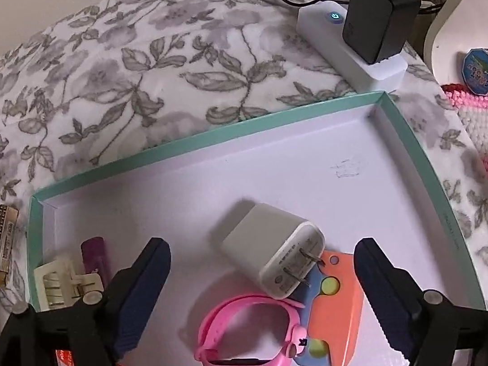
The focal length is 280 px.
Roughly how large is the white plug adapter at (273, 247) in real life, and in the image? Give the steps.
Actual size ~ 3.9 cm
Opposite edges: (248, 277), (299, 217)
Apparent size = sqrt((299 - 248)**2 + (277 - 217)**2) = 79 px
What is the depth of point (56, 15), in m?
0.324
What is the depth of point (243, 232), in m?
0.151
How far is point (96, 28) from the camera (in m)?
0.297
